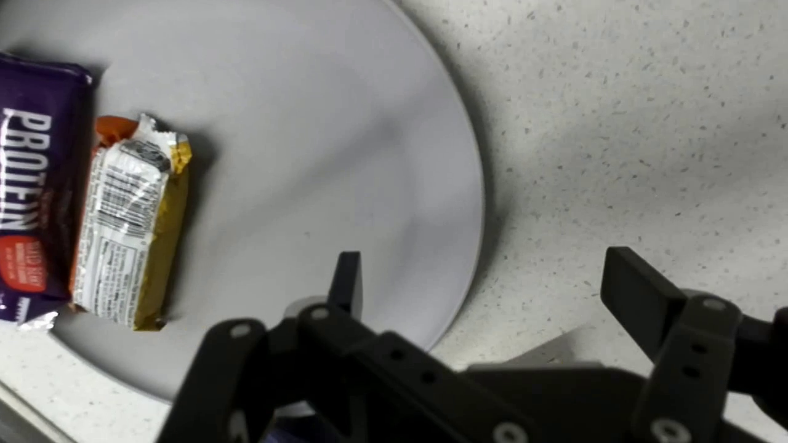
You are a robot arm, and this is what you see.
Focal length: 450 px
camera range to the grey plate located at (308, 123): 22 centimetres
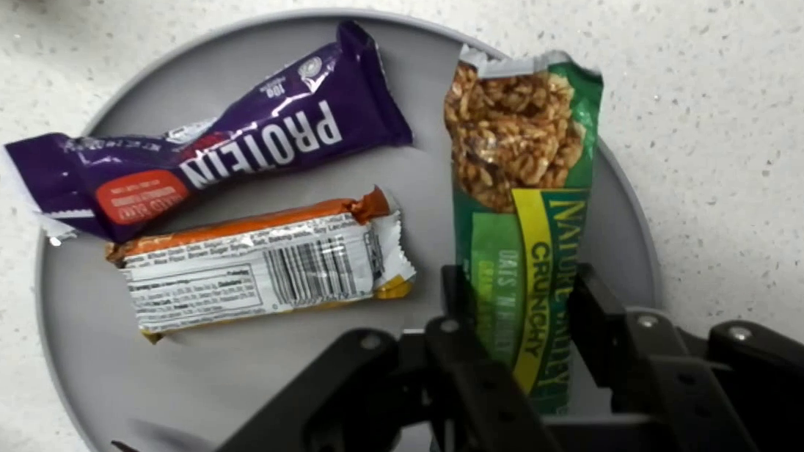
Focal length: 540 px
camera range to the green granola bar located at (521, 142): 14 centimetres
